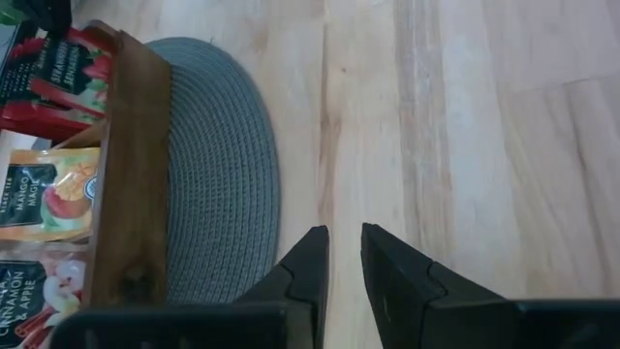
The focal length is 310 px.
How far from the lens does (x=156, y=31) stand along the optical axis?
0.316 meters

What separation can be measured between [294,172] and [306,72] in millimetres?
69

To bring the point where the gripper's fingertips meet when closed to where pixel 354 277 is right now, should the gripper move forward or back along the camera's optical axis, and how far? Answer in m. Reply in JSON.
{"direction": "forward", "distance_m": 0.044}

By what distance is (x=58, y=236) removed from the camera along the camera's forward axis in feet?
0.626

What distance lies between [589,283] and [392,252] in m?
0.089

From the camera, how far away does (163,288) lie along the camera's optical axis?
20.9 centimetres

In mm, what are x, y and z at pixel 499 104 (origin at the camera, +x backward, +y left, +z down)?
(-146, -88, -35)

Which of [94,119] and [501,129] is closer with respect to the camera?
[501,129]

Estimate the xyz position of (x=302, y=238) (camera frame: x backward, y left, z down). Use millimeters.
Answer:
(-92, 3, 18)

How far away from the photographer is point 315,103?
19.6cm

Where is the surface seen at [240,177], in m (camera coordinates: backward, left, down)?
(-0.205, 0.047, 0.000)

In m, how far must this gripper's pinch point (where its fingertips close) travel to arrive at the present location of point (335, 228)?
0.056

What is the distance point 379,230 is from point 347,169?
0.076m

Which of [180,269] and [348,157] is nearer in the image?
[348,157]

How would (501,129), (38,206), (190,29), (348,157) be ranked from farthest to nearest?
1. (190,29)
2. (38,206)
3. (348,157)
4. (501,129)

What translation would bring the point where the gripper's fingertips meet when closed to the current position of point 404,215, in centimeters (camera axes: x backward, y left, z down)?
(-4.2, -3.4, -0.1)

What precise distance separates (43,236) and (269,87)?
0.559ft

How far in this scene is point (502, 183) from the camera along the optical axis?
136mm

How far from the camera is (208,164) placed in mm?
222

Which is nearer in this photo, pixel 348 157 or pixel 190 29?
pixel 348 157

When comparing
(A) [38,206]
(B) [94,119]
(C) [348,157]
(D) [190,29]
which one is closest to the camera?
(C) [348,157]

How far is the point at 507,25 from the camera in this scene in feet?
0.510

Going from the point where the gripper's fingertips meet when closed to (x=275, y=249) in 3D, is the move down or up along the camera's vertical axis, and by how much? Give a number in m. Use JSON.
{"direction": "down", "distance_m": 0.022}

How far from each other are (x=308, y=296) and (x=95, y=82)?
9.61 inches

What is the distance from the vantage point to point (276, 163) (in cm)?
19.6

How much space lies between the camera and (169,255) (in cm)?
21.4

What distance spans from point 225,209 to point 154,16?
251mm
